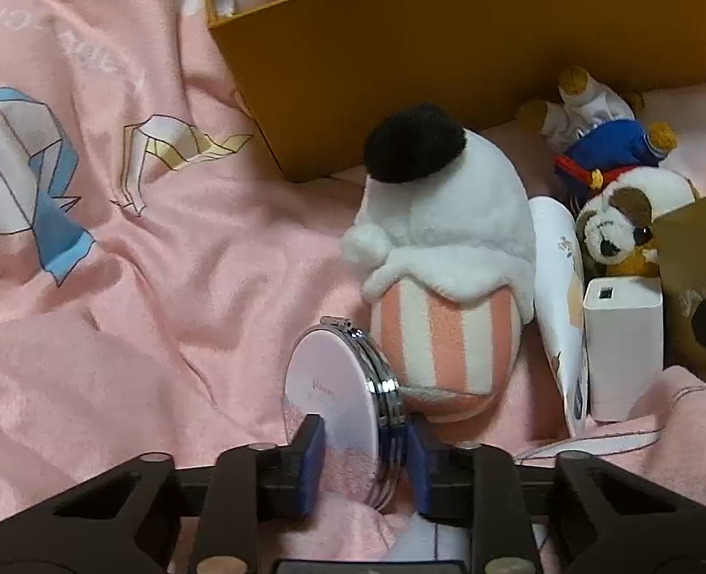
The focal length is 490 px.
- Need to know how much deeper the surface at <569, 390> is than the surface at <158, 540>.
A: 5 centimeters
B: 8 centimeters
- B: 8 centimeters
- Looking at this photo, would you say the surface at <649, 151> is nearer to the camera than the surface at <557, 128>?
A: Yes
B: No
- A: Yes
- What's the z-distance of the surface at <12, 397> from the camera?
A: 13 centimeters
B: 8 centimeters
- A: 13 centimeters
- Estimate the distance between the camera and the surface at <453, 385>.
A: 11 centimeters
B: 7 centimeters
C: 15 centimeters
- C: 15 centimeters
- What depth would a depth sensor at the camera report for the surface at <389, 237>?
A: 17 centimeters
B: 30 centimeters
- A: 17 centimeters
